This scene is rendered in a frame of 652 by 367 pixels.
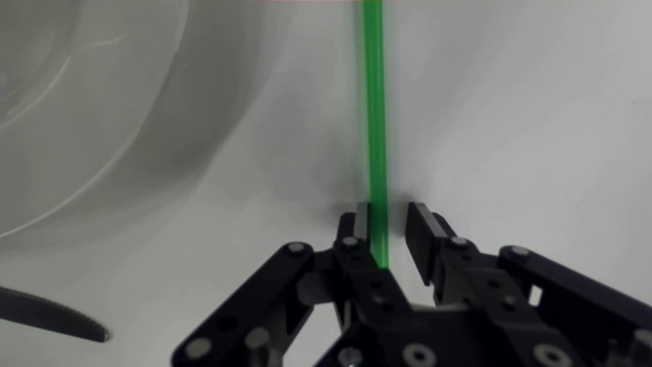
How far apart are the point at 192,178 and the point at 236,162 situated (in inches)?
0.85

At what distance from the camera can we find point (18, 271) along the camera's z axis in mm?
168

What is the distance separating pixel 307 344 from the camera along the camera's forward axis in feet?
0.616

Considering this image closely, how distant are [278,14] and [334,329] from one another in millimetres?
154

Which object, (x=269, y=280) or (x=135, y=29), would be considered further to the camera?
(x=135, y=29)

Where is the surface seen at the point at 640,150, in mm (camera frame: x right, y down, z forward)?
(154, -16, 168)

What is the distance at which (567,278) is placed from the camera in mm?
105

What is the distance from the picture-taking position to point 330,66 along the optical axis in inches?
5.84

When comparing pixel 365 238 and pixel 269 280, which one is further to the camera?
pixel 365 238

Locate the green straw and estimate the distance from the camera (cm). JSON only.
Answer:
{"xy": [376, 102], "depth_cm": 14.9}

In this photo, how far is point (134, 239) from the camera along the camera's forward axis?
166 mm

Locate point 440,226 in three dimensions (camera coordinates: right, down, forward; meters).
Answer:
(0.048, 0.018, 0.141)

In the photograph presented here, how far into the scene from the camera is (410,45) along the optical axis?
14.8 centimetres

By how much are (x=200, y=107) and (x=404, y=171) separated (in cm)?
9.6

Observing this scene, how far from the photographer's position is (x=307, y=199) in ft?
0.541

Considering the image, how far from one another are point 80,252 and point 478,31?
0.677ft

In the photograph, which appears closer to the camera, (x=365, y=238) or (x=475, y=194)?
(x=365, y=238)

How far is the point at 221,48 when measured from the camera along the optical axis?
0.143m
